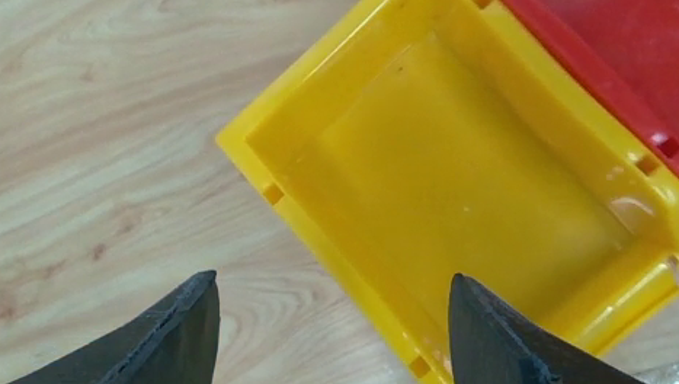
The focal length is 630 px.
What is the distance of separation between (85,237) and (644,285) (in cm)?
28.5

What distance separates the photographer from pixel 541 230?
30.7cm

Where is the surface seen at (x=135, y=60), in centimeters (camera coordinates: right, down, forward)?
(-11.4, -7.3, 35.2)

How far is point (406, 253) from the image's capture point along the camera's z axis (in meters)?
0.32

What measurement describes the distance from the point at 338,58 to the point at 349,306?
0.424ft

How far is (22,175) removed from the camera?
360 mm

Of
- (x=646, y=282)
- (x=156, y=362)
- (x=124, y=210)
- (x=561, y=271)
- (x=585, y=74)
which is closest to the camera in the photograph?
(x=156, y=362)

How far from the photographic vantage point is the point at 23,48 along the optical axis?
1.197 feet

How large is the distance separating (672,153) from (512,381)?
0.17 metres

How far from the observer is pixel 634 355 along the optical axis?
29.8cm

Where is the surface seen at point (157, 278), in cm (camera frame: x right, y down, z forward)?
(-9.9, 4.7, 34.1)

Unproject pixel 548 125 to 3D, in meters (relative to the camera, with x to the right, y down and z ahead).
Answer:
(0.091, -0.029, 0.276)

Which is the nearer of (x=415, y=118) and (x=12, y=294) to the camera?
(x=415, y=118)

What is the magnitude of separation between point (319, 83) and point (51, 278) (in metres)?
0.20

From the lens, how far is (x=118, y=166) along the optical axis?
0.35m

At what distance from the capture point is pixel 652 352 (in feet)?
0.97

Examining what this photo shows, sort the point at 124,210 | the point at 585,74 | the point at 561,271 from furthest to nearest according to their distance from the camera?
the point at 124,210 → the point at 561,271 → the point at 585,74

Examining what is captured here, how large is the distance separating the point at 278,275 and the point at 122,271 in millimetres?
89

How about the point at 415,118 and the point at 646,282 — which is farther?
the point at 415,118

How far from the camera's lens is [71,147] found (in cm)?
35.5

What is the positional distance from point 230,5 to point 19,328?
8.55 inches

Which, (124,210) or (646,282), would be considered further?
(124,210)

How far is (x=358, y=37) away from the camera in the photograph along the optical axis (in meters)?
0.26
